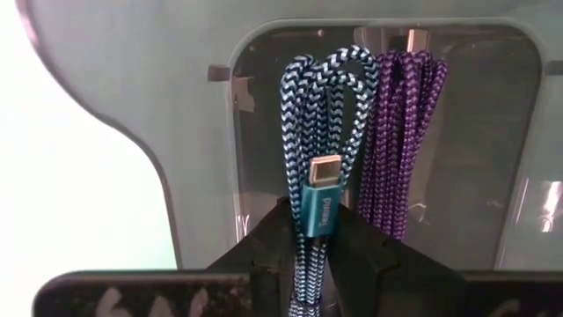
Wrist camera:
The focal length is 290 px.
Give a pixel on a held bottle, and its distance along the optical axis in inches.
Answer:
This photo doesn't show any held bottle.
